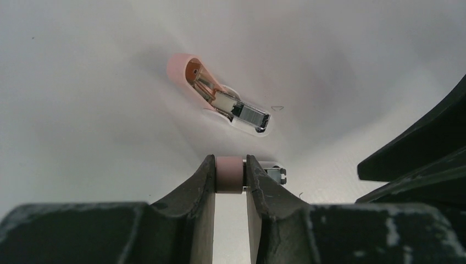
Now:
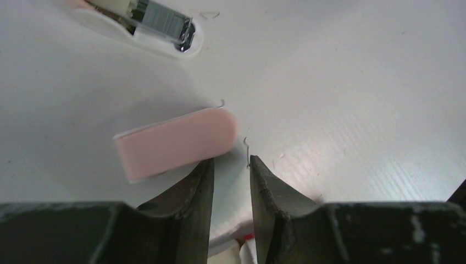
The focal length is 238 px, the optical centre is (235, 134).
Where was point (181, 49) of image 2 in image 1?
[259, 131]
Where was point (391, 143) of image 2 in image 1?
hidden
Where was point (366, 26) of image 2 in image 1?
[388, 116]
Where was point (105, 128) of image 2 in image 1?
hidden
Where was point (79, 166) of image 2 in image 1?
hidden
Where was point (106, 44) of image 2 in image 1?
[212, 125]
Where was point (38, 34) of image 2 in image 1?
[175, 118]
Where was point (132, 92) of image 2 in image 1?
[225, 156]
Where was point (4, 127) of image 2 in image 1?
[150, 173]
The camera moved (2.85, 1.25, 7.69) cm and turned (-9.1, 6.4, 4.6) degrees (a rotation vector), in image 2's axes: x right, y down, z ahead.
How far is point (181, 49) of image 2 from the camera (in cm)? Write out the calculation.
Match in image 1: (259, 131)
Lens distortion: small
Corrected for the turn = (259, 131) rotated by (9.1, -6.4, -4.6) degrees = (231, 92)
Shift in x = 231 - 181 = 50 px
Pixels from centre = 231 - 235 = -4 px
Depth = (focal length × move right - pixels from centre × move ahead) / shift = (238 × 2.85 - (-4) × 7.69) / 50 = (678.3 - (-30.76)) / 50 = 709.06 / 50 = 14.2 cm
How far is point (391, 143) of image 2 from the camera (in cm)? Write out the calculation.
Match in image 1: hidden, so can't triangulate
Depth ≈ 18.8 cm
